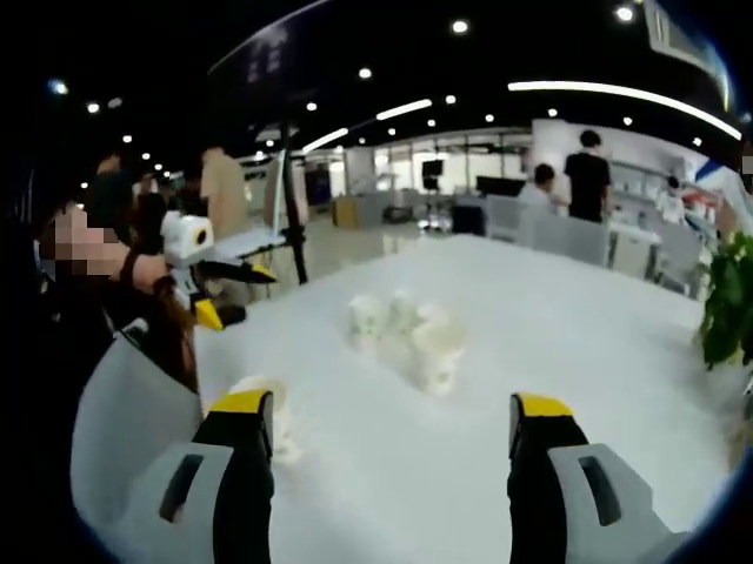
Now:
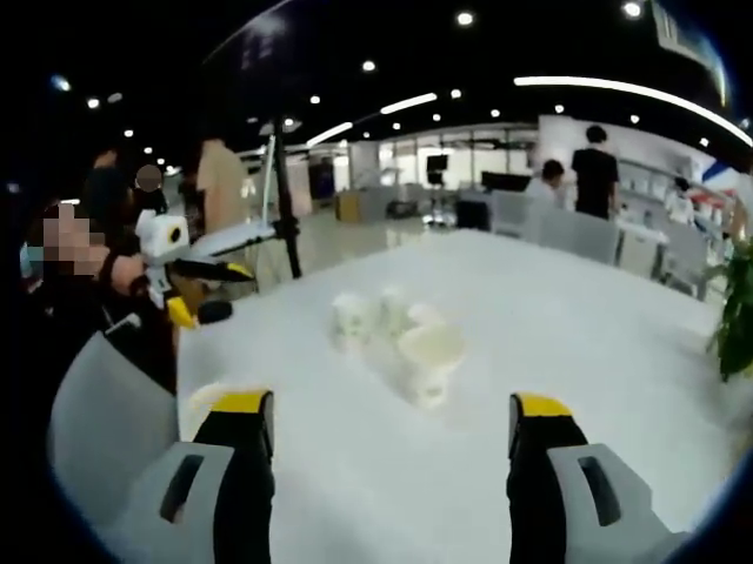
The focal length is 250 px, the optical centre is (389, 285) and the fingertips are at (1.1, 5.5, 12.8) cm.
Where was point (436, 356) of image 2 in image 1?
[444, 347]
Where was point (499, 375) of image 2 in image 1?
[498, 367]
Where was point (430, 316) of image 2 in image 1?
[436, 314]
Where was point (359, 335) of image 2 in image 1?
[373, 334]
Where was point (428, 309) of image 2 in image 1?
[435, 308]
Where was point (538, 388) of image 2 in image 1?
[537, 386]
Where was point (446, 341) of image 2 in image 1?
[452, 335]
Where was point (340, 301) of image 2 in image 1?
[356, 302]
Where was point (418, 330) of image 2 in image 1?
[425, 327]
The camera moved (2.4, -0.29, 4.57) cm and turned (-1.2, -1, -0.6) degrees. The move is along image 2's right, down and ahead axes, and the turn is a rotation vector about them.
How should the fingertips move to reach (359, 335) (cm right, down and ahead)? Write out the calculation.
Same point in image 1: (373, 334)
Lens distortion: small
Corrected for the turn = (373, 334) rotated by (1.2, 1, 0.6) degrees = (377, 328)
Parallax in x = 377 - 359 = 18 px
Pixels from centre = 377 - 389 = -12 px
Depth = (focal length * move right - pixels from centre * move ahead) / parallax = (250 * 2.4 - (-12) * 4.57) / 18 = (600 - (-54.84)) / 18 = 654.84 / 18 = 36.4 cm
Right of the camera ≈ -4.5 cm
Down from the camera ≈ 7.4 cm
From the fingertips = (right, down, depth) - fingertips = (-4.5, 7.4, 36.4) - (1.1, 5.5, 12.8) = (-5.6, 1.9, 23.6) cm
Would the fingertips close on that exact spot? no
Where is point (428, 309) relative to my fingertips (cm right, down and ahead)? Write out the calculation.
Same point in image 1: (435, 308)
Lens distortion: small
Corrected for the turn = (435, 308) rotated by (1.2, 1, 0.6) degrees = (439, 303)
Parallax in x = 439 - 428 = 11 px
Pixels from centre = 439 - 389 = 50 px
Depth = (focal length * move right - pixels from centre * move ahead) / parallax = (250 * 2.4 - 50 * 4.57) / 11 = (600 - 228.5) / 11 = 371.5 / 11 = 33.8 cm
Right of the camera = (x - centre x) * depth / focal length = (428 - 389) * 33.8 / 250 = 5.3 cm
Down from the camera = (y - centre y) * depth / focal length = (309 - 285) * 33.8 / 250 = 3.2 cm
From the fingertips = (right, down, depth) - fingertips = (5.3, 3.2, 33.8) - (1.1, 5.5, 12.8) = (4.2, -2.3, 21.0) cm
Would the fingertips close on that exact spot? no
